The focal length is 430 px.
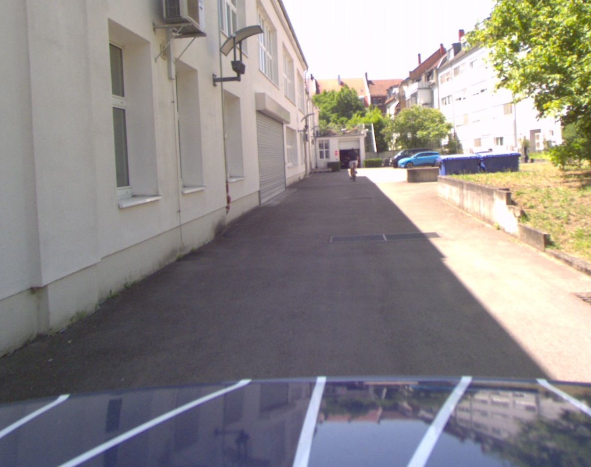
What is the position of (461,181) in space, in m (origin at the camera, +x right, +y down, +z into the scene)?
(5.27, -1.68, 13.30)

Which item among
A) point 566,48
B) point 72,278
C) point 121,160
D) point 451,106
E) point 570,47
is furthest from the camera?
point 451,106

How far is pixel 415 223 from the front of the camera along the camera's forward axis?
11415mm

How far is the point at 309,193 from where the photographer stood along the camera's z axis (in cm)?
1944

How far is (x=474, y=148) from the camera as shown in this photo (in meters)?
47.7

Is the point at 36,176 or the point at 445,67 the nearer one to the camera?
the point at 36,176

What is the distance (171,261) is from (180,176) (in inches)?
78.8

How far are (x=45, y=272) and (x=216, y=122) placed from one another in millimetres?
5842

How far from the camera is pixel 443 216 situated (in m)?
12.1

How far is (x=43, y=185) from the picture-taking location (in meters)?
3.97

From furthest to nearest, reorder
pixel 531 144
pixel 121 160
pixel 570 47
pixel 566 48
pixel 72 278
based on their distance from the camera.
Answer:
pixel 531 144, pixel 570 47, pixel 566 48, pixel 121 160, pixel 72 278

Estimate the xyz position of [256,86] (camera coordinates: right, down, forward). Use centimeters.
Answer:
(-136, -498, 1395)

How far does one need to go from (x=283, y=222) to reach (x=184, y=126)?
13.7ft

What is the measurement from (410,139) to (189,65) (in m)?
52.7

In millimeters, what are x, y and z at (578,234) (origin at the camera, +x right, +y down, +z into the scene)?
(4555, 7, 6763)

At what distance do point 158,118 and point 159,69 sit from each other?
78cm

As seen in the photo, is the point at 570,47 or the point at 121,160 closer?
the point at 121,160

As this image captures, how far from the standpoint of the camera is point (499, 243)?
320 inches

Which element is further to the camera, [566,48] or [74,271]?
[566,48]

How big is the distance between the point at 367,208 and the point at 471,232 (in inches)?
228

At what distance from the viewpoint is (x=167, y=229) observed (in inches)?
268

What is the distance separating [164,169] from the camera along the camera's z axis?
6.67 m

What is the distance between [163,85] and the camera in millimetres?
6563
